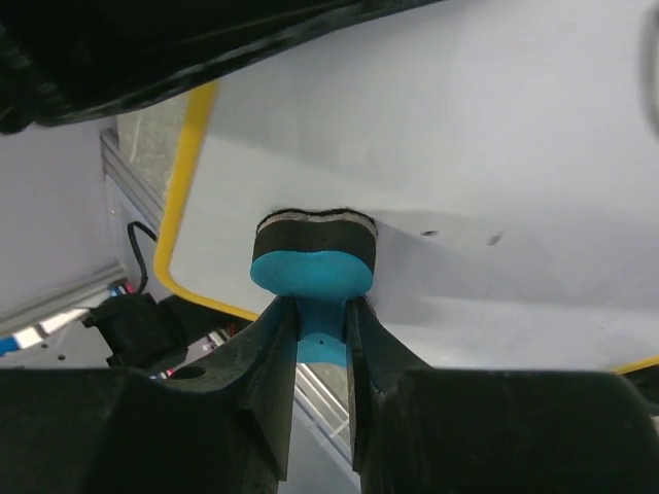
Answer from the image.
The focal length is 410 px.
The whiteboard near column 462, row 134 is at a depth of 4 in.
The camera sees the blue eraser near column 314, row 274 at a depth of 5 in.
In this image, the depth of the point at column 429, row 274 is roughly 6 in.
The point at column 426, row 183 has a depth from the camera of 5 in.
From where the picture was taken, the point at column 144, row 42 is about 3 in away.
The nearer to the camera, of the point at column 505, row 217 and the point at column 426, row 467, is the point at column 426, row 467.
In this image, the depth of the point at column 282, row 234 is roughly 5 in.
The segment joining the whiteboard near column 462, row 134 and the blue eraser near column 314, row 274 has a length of 2 in.
